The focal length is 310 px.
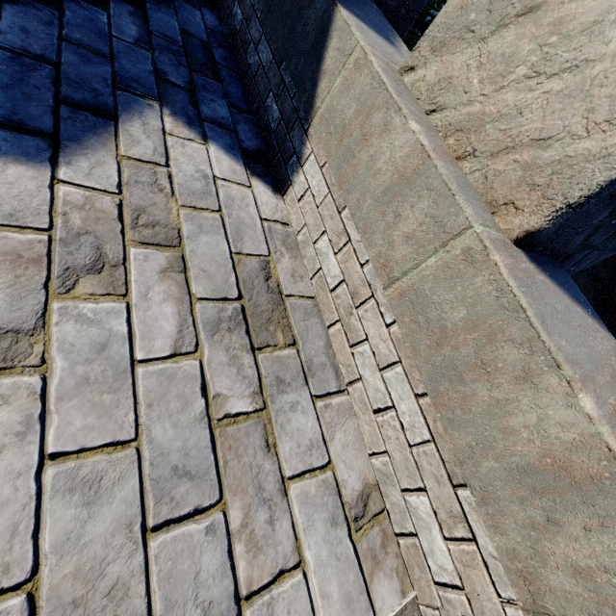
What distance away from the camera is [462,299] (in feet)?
4.21

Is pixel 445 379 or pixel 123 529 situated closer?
pixel 123 529

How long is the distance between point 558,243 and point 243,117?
253 cm

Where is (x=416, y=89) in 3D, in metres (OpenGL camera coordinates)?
(0.62, 1.26, -1.78)

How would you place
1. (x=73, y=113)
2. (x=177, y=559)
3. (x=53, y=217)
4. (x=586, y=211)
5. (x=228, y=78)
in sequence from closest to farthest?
(x=177, y=559) → (x=586, y=211) → (x=53, y=217) → (x=73, y=113) → (x=228, y=78)

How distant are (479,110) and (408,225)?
26.0 inches

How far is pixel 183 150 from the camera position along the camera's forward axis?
2066mm

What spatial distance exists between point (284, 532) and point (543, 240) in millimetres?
1733

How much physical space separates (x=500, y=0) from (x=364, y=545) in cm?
262

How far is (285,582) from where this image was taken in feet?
4.02

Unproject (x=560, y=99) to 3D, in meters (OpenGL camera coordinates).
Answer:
(1.02, 0.84, -1.24)

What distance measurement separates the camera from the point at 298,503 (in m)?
1.38

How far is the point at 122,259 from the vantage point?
4.94 feet

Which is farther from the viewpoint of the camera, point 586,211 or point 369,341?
point 369,341

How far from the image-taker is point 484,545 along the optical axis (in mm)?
1222

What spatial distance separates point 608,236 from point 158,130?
273cm

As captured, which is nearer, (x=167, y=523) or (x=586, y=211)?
(x=167, y=523)

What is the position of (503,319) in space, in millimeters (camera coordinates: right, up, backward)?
(737, -42, -1158)

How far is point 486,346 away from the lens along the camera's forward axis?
3.96ft

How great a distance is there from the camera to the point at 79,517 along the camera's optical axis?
39.1 inches

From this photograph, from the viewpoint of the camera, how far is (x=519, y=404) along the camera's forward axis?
1118 millimetres

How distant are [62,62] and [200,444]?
2.39m

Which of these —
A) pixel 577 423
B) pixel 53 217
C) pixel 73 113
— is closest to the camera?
pixel 577 423
